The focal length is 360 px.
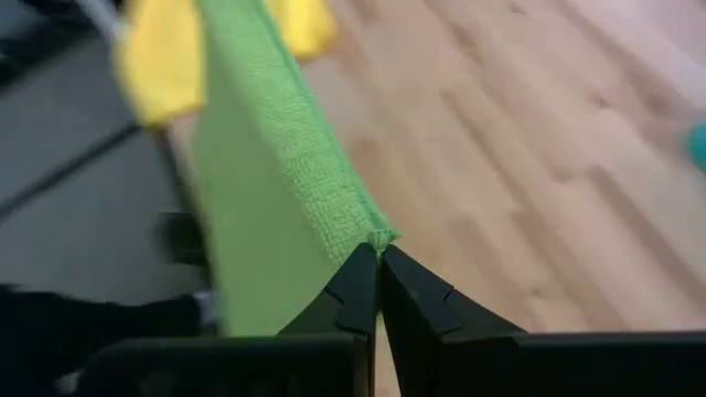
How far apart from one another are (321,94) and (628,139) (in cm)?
33.2

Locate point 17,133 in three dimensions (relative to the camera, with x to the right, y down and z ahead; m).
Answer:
(-1.502, -0.284, 1.597)

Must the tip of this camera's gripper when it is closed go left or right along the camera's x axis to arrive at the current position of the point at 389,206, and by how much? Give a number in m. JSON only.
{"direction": "right", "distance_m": 0.031}

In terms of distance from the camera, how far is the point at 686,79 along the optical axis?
34.9 cm

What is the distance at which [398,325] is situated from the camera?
8.3 cm

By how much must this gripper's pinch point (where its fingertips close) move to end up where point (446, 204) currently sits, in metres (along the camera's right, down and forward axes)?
(0.089, -0.011, 0.267)

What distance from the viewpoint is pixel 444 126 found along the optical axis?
39.8 centimetres

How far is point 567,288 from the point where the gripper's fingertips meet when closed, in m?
0.298

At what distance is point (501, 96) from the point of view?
0.391m

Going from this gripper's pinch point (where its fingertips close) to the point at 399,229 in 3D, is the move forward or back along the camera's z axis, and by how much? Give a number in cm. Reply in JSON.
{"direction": "forward", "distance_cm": 27.2}

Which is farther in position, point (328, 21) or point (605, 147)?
point (328, 21)

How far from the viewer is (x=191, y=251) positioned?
1.264ft

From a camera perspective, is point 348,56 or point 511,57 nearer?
point 511,57

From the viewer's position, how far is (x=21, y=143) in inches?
61.70

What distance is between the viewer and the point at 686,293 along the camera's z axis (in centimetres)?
30.7

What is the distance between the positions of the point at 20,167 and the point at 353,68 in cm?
181.1

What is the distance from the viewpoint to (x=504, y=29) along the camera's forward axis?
0.410 meters

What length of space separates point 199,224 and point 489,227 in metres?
0.318

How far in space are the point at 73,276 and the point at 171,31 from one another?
1224mm

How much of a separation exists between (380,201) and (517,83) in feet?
0.651

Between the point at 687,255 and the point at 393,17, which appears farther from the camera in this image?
the point at 393,17

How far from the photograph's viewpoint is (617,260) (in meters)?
0.325

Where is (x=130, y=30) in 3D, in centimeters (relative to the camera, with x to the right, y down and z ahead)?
(-32.3, -24.4, 52.0)

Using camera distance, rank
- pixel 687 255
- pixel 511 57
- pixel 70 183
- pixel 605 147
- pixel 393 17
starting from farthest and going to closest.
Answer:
pixel 70 183 > pixel 393 17 > pixel 511 57 > pixel 605 147 > pixel 687 255

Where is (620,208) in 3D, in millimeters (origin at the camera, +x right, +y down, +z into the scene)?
(254, 11, 335)

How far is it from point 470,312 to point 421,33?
17.11 inches

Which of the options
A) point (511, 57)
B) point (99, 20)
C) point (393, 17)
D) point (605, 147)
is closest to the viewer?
point (605, 147)
